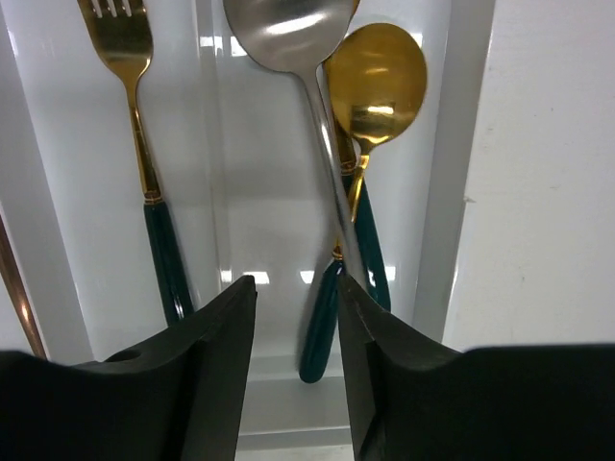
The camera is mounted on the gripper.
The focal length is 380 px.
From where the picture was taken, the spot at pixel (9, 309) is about 19.4 cm away.
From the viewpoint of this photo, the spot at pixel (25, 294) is 18.7 cm away.
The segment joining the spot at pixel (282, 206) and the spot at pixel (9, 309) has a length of 15.1 cm.
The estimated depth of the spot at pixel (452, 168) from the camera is 17.0 cm.
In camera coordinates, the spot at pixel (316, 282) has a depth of 20.2 cm.
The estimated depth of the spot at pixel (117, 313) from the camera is 20.0 cm.
